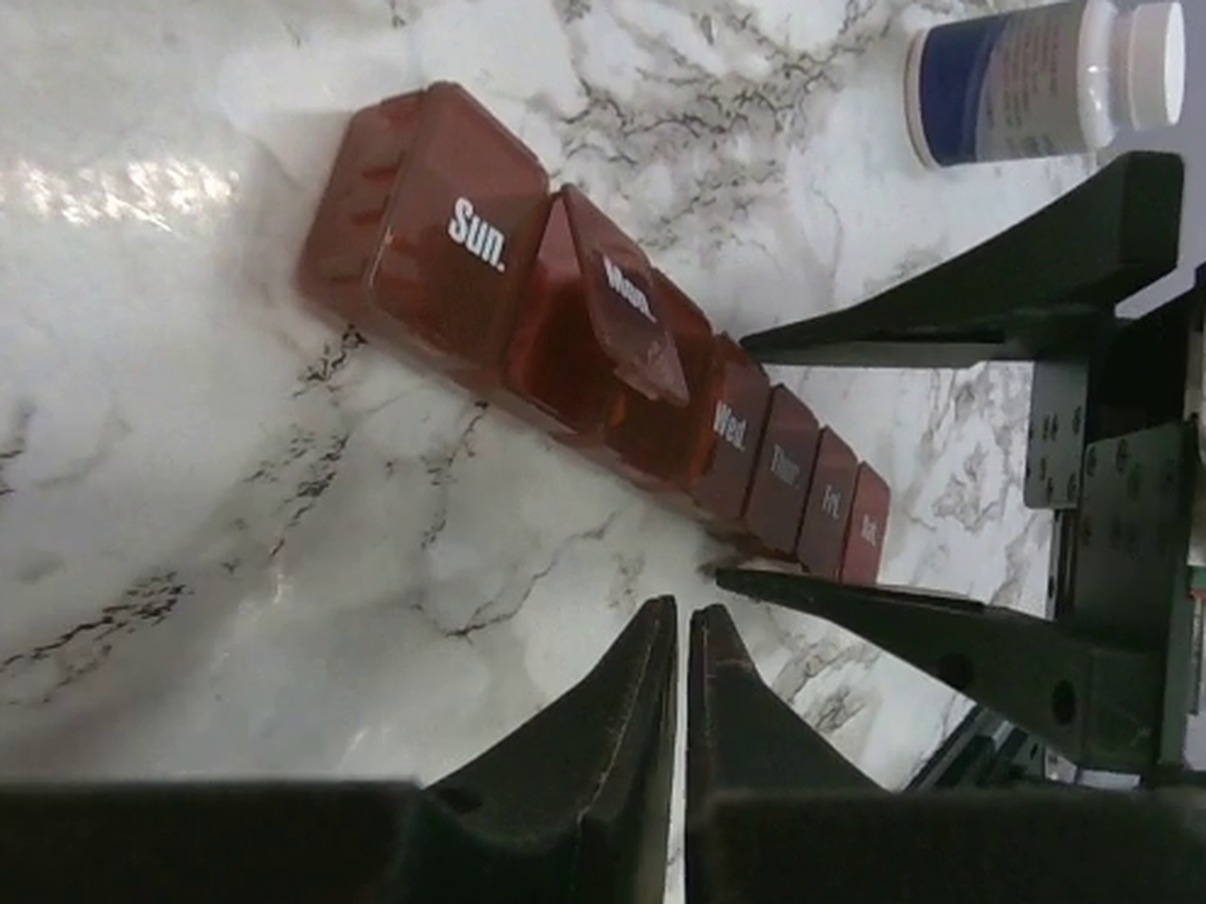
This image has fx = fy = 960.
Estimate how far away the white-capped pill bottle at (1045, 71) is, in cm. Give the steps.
Physical size ≈ 4.9 cm
Edge pixels: (1040, 7), (1053, 158)
Apparent size = √((1053 - 1040)² + (158 - 7)²) = 152 px
Distance from the camera = focal length · physical size / apparent size = 960 · 4.9 / 152 = 30.9 cm
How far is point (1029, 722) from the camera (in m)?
0.178
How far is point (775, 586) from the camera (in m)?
0.240
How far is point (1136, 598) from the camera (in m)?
0.175
